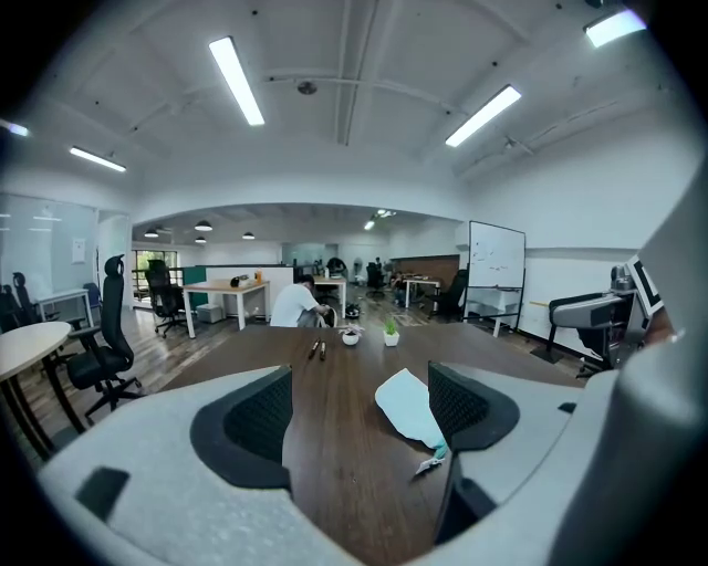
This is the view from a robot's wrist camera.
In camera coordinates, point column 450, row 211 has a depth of 3.06 metres.
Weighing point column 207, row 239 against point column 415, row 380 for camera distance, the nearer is point column 415, row 380.
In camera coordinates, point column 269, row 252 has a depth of 4.58 metres.
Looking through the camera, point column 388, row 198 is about 2.85 metres away.
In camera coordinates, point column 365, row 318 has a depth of 3.12 metres.
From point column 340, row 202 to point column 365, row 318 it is 2.16 metres.
